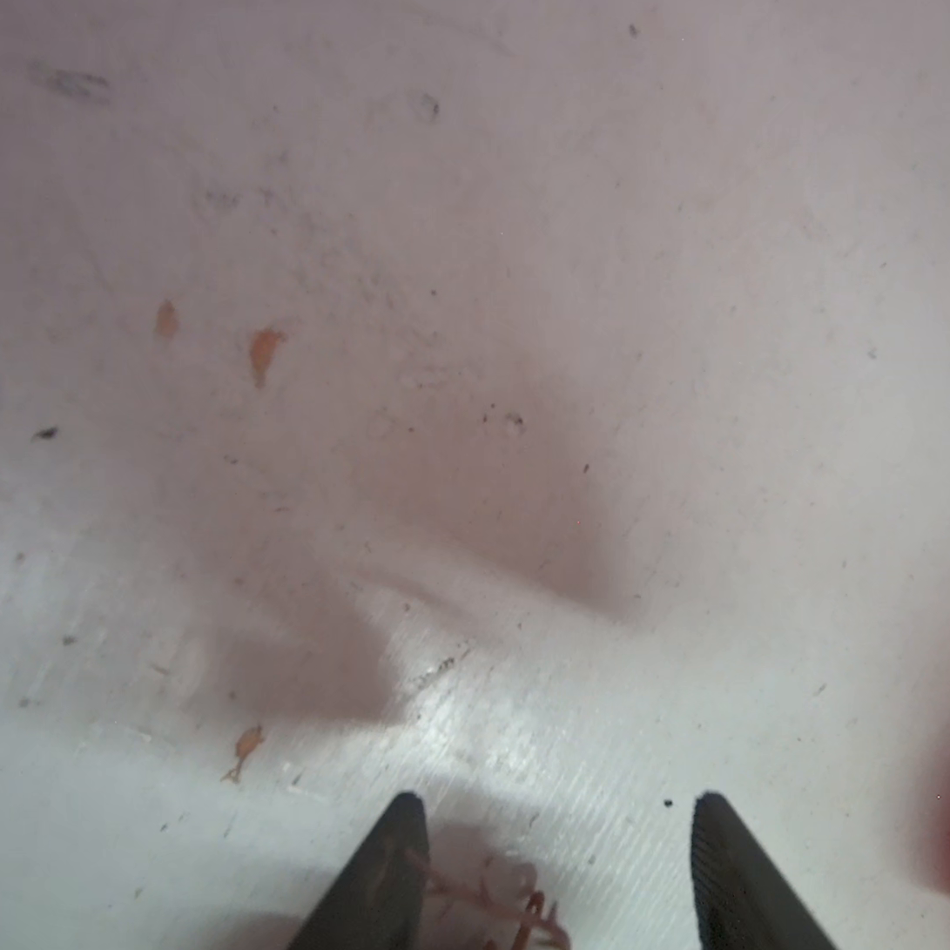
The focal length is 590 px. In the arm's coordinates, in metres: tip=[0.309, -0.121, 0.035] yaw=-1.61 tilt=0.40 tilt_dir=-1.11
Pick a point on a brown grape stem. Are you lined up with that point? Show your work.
Brown grape stem: at (522, 939)
Going straight down, the gripper lands at: (503, 727)
Error right in the image ≈ 0.003 m
Error up in the image ≈ -0.056 m
Image right, in the arm's axes = (cos(yaw), sin(yaw)) = (cos(-1.61), sin(-1.61)) = (-0.039, -0.999)
Image up, in the arm's axes = (-sin(yaw), cos(yaw)) = (0.999, -0.039)
Move = error right × image right + error up × image up = 0.003 × (-0.039, -0.999) + (-0.056) × (0.999, -0.039) = (-0.056, -0.001) m
Goal = tip + move = (0.309, -0.121) + (-0.056, -0.001) = (0.253, -0.122) m
Distance to move = √((-0.056)² + (-0.001)²) = 0.056 m
Lined up (within 0.02 m)? 0.056 ≥ 0.02, so no
